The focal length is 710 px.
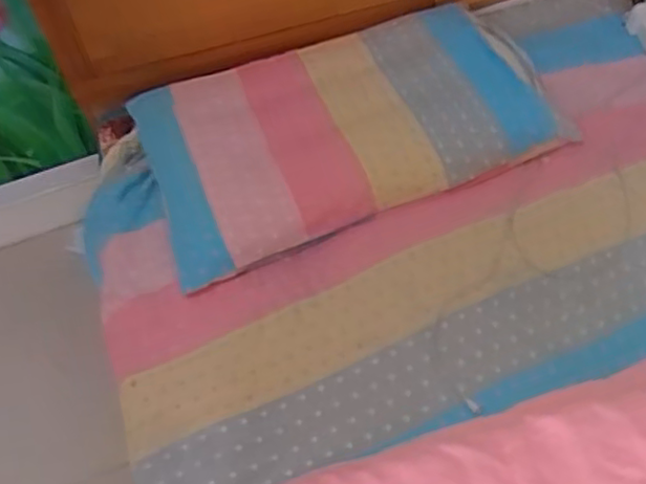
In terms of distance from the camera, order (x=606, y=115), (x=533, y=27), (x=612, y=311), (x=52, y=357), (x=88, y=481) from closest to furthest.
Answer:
(x=612, y=311) < (x=606, y=115) < (x=533, y=27) < (x=88, y=481) < (x=52, y=357)

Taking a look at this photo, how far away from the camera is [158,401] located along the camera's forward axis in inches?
42.69

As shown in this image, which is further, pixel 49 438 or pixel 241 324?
pixel 49 438

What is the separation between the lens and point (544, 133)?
1.212m

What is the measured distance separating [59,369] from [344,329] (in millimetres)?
974

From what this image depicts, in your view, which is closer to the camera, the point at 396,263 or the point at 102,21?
the point at 396,263

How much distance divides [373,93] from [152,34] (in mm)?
465

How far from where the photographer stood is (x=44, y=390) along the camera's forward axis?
5.783 ft

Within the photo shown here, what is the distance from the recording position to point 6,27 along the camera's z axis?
1.557 metres

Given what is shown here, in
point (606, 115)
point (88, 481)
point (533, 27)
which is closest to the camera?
point (606, 115)

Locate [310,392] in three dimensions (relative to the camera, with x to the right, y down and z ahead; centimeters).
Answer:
(-1.6, 22.0, 105.5)

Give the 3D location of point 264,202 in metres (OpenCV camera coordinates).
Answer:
(-0.094, -0.065, 1.166)

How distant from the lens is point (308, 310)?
1.130 metres

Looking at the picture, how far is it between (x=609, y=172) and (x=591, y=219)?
12.4 centimetres

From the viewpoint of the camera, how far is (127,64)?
1.413 metres

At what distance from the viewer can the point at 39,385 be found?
1.777 m

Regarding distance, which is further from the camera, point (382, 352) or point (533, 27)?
point (533, 27)

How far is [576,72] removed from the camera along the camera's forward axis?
130.5 cm

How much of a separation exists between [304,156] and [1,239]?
1.104 m

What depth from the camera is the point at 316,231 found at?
117.5 cm

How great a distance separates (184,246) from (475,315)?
493 millimetres

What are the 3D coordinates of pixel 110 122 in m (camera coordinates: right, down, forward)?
(-0.436, -0.249, 1.486)

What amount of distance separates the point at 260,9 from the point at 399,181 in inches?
19.07
